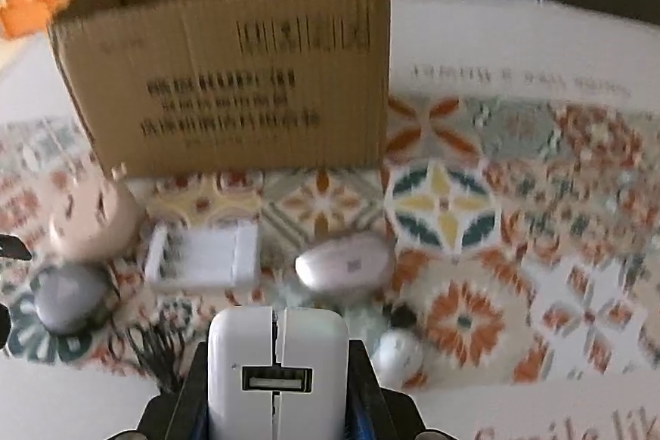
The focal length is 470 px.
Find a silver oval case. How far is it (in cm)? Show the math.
Location: (342, 268)
Opposite edges: (299, 280), (395, 259)
Size in pixels = √((395 - 299)² + (280 - 259)²) = 98 px
Actual size ≈ 5.9 cm
Depth = focal length · actual size / size in pixels = 470 · 5.9 / 98 = 28.3 cm
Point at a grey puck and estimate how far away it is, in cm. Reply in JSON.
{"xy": [70, 294], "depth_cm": 28.0}
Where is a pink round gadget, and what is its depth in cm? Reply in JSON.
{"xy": [93, 213], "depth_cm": 31.6}
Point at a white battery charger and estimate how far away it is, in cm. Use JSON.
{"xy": [206, 258], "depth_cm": 31.2}
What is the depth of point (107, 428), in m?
0.246
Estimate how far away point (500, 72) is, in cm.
44.5
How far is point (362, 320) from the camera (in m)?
0.278
